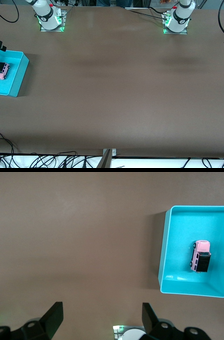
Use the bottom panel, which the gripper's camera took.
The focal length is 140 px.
- TCP approach distance the bin @ (164, 259): 31.6 cm
- the bin @ (164, 259) lateral side relative to the gripper: Right
